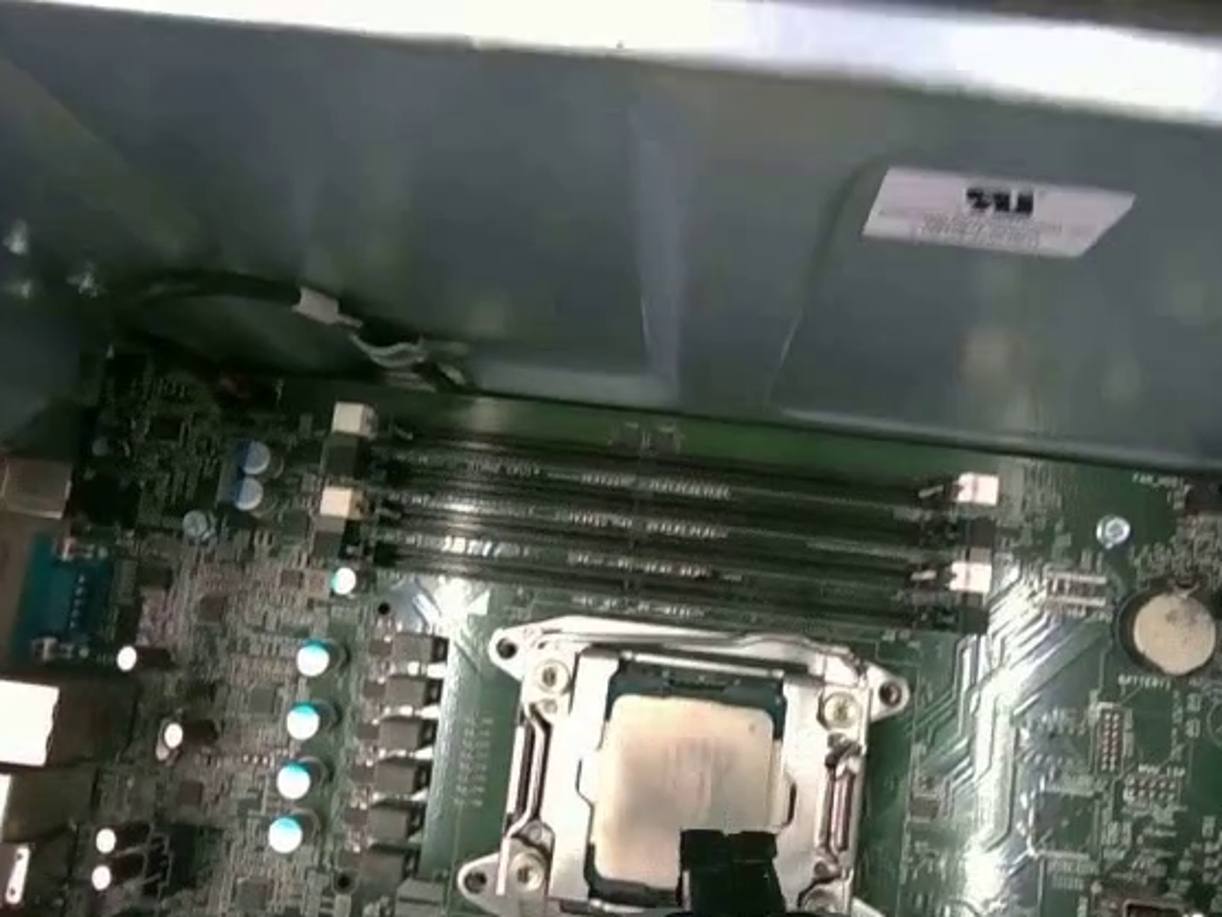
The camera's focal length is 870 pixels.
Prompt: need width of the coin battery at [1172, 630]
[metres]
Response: around 0.023 m

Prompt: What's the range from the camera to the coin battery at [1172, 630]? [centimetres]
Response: around 20.8 cm

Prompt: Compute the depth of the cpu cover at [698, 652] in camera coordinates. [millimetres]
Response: around 211 mm

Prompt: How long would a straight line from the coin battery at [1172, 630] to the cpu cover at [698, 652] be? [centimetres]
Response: around 11.4 cm

